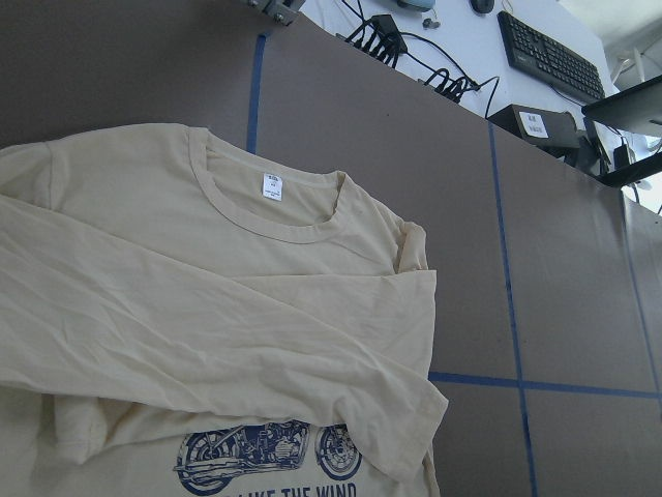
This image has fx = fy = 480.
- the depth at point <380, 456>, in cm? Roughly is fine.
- 46 centimetres.
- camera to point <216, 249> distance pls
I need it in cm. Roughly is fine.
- 42 centimetres.
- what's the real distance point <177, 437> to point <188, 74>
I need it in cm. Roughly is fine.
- 32 centimetres.
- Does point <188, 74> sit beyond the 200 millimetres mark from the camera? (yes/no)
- Yes.
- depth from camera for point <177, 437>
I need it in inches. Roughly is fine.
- 14 inches.
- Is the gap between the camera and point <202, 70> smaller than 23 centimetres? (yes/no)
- No.
